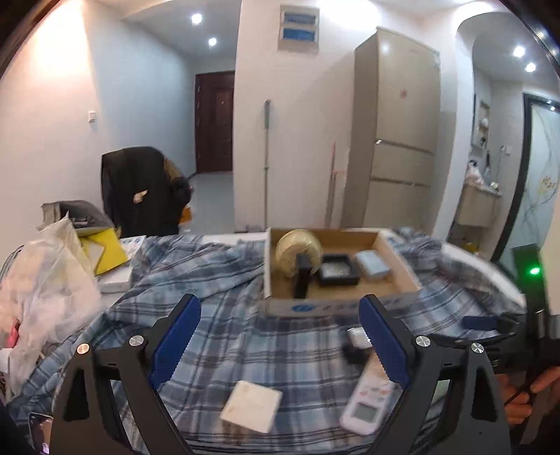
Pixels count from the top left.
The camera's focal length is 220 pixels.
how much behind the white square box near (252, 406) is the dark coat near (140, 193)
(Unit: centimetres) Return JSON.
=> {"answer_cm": 101}
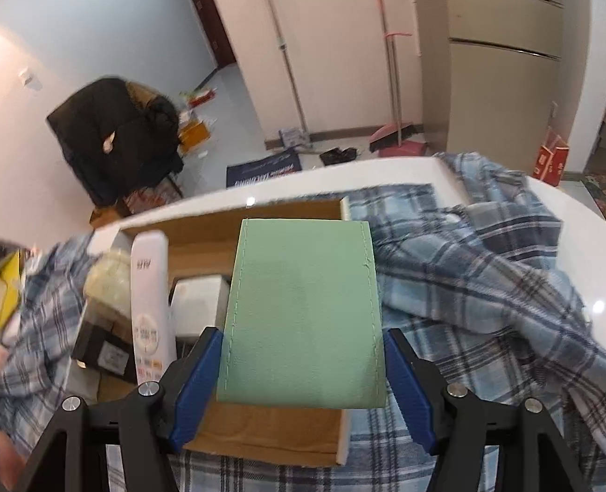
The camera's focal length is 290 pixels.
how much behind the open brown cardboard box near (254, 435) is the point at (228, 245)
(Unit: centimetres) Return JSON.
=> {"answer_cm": 10}
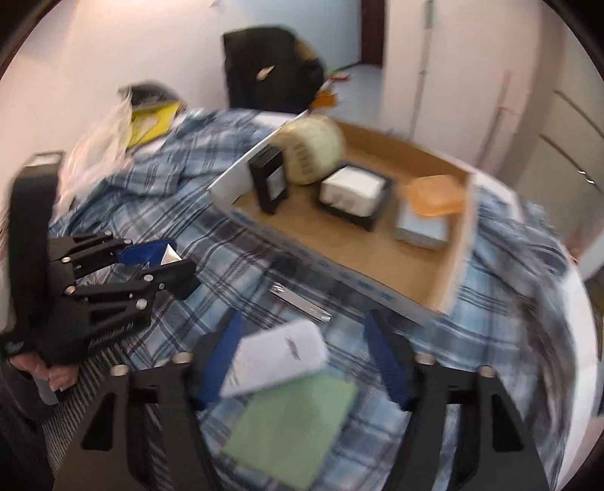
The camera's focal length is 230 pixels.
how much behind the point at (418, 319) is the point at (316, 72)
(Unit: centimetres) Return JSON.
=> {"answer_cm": 88}
